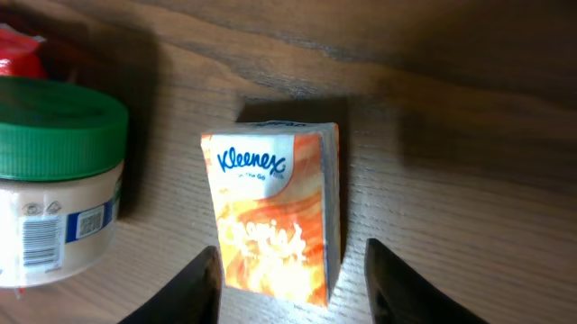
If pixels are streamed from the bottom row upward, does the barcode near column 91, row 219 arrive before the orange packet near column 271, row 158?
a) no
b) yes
b)
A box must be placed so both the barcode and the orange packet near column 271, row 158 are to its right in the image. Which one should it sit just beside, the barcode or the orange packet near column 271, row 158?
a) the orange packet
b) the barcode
b)
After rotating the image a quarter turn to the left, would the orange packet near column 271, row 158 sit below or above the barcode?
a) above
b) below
a)
